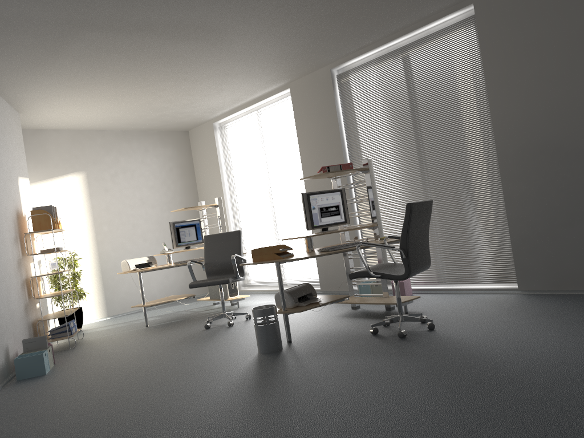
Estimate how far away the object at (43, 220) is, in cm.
595.4
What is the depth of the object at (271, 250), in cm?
460.3
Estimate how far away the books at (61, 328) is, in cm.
599.2
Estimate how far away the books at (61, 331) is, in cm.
599.3
